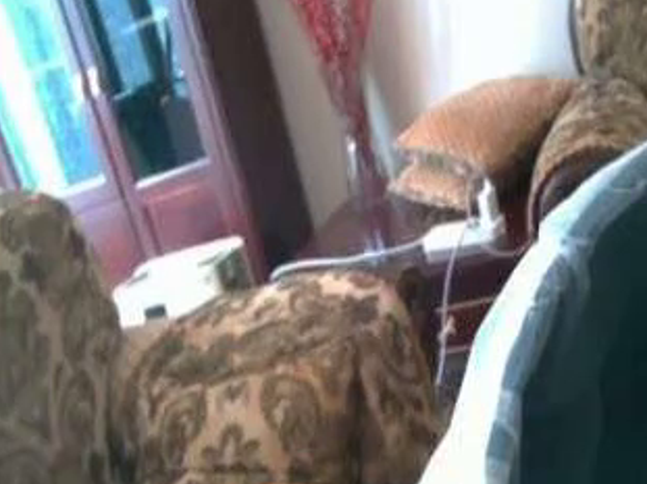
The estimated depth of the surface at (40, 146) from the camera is 106in.
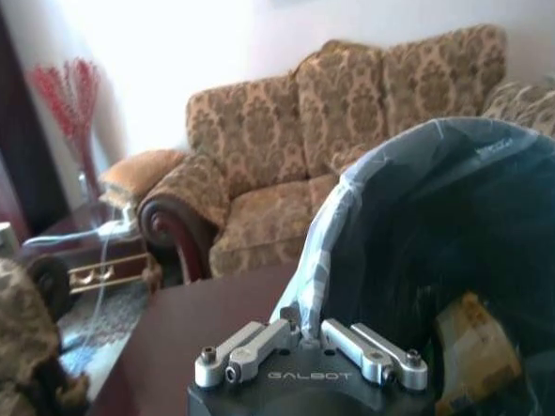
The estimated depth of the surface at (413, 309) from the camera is 11in.
